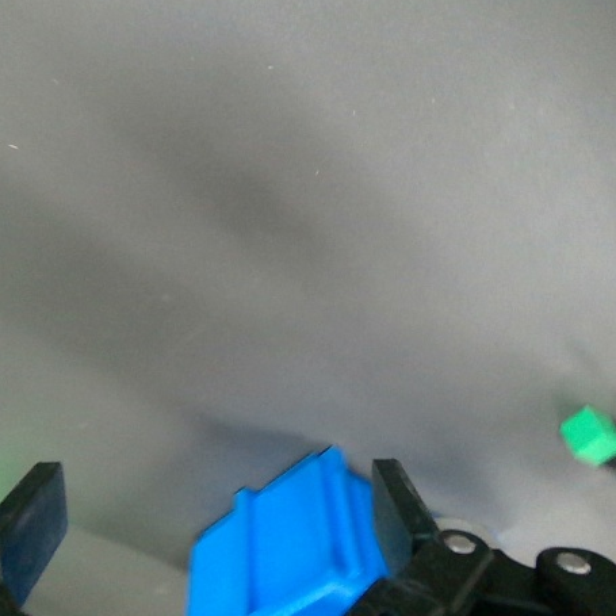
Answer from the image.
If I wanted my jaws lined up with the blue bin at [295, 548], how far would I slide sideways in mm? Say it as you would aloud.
fifty millimetres to the right
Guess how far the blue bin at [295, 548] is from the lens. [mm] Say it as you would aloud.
four hundred ninety-two millimetres
